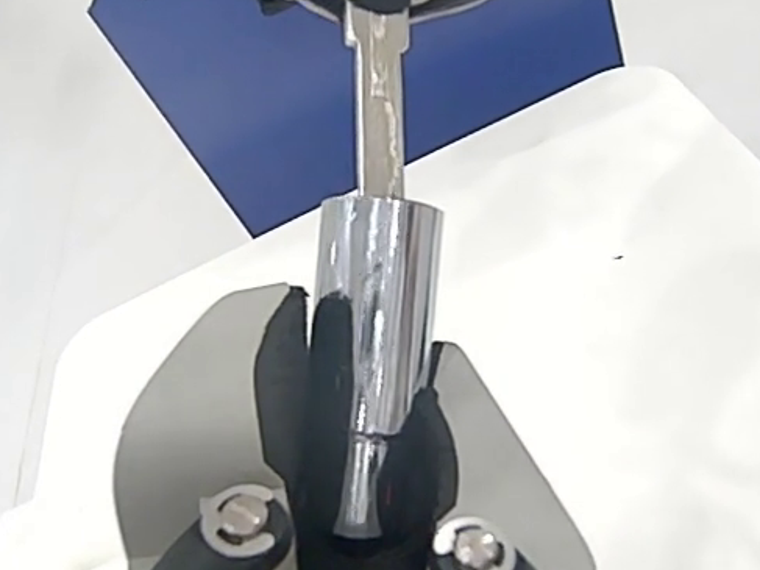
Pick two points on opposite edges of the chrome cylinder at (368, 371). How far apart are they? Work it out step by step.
True span ~ 5.1 cm
Endpoints: (354, 536), (383, 199)
Apparent span = sqrt((383 - 354)**2 + (536 - 199)**2) = 338 px
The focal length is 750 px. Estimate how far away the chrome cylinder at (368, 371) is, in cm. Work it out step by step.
Distance from the camera = focal length * true span / apparent span = 750 * 5.1 / 338 = 11.3 cm
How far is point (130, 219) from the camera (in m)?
2.064
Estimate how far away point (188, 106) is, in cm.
67.9
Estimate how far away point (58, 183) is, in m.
2.424
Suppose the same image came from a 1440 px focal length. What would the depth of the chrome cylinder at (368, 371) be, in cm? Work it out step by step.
Distance from the camera = focal length * true span / apparent span = 1440 * 5.1 / 338 = 21.7 cm
